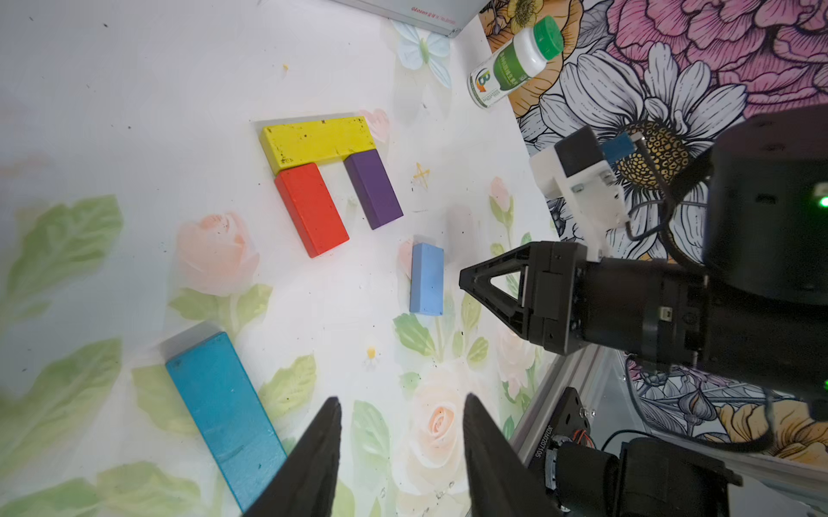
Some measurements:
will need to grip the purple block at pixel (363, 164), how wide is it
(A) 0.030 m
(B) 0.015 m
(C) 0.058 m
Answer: (A)
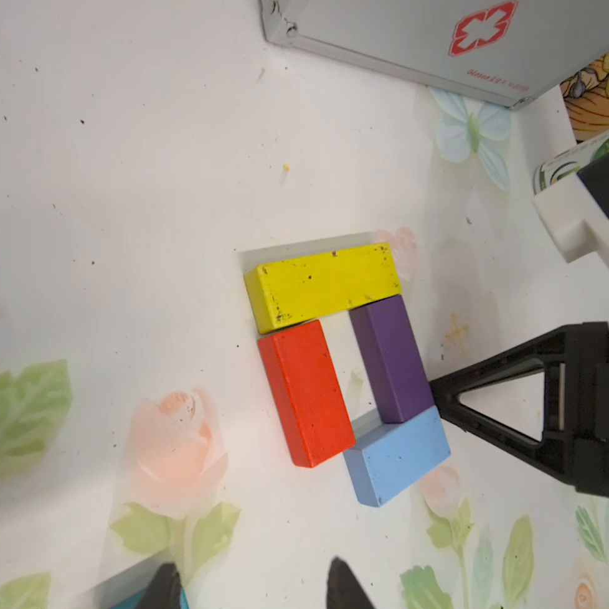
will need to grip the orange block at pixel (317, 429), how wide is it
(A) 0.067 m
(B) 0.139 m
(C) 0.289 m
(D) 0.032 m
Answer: (D)
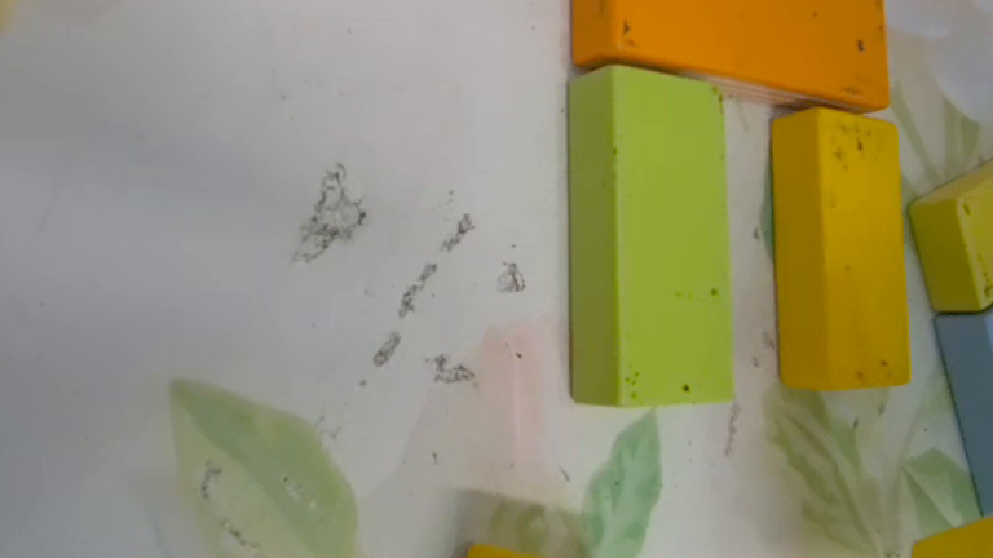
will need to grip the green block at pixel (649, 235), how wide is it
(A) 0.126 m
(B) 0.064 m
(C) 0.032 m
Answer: (C)
